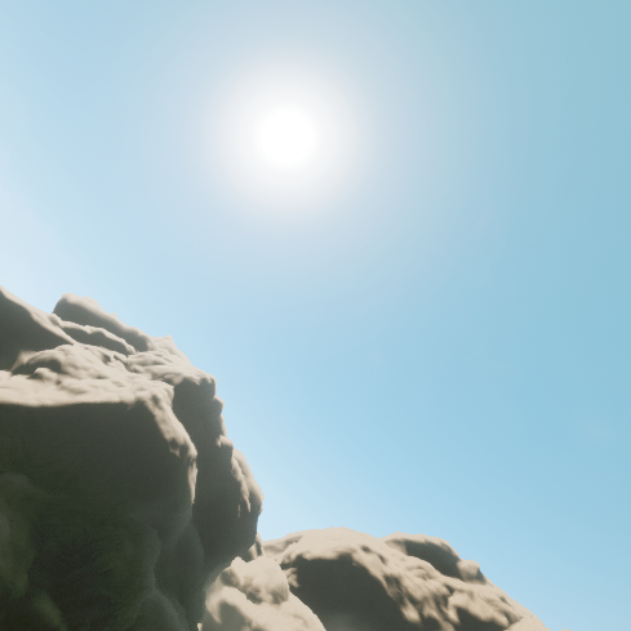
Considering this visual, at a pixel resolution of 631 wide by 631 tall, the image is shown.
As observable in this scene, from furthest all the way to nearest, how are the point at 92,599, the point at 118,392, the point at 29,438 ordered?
the point at 118,392 > the point at 29,438 > the point at 92,599

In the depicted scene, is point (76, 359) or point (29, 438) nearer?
point (29, 438)

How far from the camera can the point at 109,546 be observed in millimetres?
33528

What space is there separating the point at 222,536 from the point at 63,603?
29.4 meters

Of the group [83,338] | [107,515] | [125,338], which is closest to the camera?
[107,515]

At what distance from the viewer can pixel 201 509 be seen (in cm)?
5592

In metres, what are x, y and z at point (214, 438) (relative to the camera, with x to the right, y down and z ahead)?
(-15.56, 18.49, 59.85)

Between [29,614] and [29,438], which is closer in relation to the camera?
[29,614]

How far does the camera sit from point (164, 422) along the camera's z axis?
1673 inches

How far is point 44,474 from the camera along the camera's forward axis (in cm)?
3305

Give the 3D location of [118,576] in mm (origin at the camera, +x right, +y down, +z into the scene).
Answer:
(-16653, 21755, 32136)

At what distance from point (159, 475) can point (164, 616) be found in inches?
559

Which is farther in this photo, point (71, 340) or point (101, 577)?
point (71, 340)

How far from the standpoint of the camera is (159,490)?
38.4 m

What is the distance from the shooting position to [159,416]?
42.2 meters

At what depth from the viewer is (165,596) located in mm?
42700

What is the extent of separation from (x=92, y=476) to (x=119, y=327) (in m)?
34.3

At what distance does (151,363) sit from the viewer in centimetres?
5547

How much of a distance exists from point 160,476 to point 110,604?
35.6ft

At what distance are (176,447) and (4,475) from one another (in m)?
16.0

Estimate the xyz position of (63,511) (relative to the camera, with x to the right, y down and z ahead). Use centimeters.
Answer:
(-2134, 1653, 3219)

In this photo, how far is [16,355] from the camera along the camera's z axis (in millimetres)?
39934

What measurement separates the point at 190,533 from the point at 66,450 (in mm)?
21836
